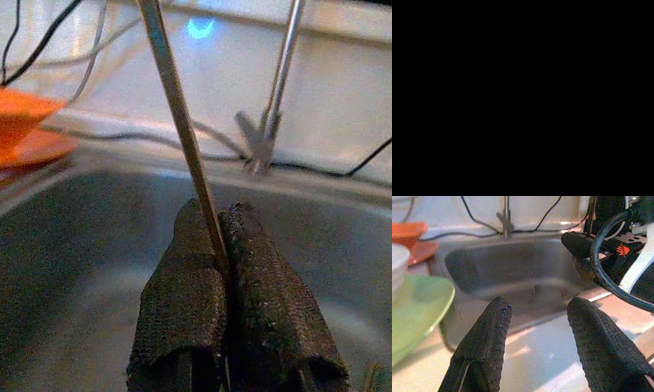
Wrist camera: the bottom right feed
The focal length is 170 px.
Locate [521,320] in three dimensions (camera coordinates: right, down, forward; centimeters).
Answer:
(-0.4, 3.0, 19.7)

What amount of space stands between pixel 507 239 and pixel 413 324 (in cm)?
44.6

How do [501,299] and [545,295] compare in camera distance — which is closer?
[501,299]

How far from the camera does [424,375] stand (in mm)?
135

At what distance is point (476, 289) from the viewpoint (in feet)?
1.707

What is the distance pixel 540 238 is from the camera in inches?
23.52

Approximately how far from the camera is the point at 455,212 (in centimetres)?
50.1

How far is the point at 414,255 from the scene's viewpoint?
1.087ft

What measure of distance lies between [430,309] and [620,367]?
20.5cm

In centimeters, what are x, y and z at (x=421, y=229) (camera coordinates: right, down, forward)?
(-22.4, -14.2, 35.6)

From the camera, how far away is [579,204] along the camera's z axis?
66.6cm

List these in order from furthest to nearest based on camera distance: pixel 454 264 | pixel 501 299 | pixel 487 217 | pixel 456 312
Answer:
pixel 487 217 > pixel 454 264 > pixel 456 312 > pixel 501 299

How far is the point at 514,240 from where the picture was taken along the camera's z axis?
554 mm

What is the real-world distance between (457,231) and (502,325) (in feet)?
1.722

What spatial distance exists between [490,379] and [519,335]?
0.116 metres

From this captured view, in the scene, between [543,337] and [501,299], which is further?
[543,337]

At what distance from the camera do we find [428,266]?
0.334 meters

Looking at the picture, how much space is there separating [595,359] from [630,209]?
13.7cm

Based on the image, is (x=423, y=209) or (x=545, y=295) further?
(x=545, y=295)

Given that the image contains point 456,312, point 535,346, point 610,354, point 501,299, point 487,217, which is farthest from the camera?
point 487,217

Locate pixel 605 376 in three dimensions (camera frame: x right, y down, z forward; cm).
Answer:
(3.0, 3.1, 6.2)

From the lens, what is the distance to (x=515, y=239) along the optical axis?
567mm

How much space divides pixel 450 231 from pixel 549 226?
0.396 meters
